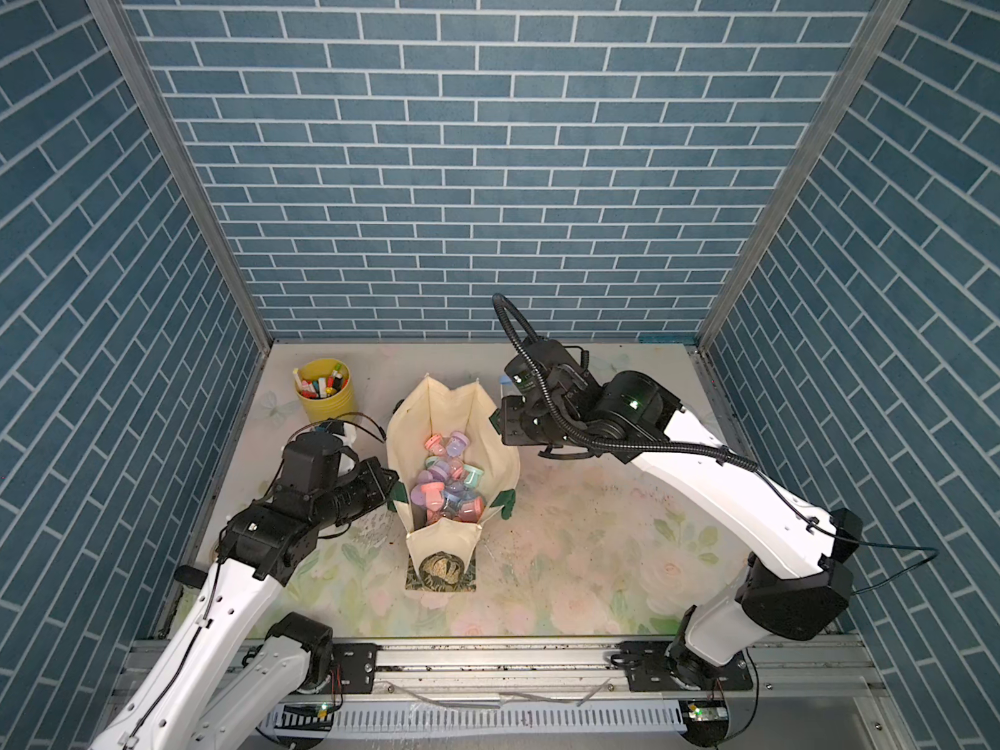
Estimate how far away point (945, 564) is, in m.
0.638
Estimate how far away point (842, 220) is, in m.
0.813
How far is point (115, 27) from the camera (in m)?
0.715
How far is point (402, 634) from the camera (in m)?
0.791
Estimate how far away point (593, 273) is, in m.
1.110
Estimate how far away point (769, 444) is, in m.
1.018
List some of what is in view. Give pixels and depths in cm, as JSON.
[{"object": "pink hourglass", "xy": [433, 442], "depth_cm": 97.2}, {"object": "purple hourglass lying far", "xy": [455, 442], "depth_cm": 95.2}, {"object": "aluminium base rail", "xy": [399, 696], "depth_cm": 73.5}]
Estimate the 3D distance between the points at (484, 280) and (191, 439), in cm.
73.1
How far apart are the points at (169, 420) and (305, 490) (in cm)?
50.6
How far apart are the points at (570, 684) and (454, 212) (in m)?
0.909
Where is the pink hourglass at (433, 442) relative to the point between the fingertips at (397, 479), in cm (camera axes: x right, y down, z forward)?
4.1, -2.9, 23.0
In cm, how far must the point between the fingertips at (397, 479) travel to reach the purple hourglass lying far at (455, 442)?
23.0
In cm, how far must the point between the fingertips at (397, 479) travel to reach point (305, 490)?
22.2
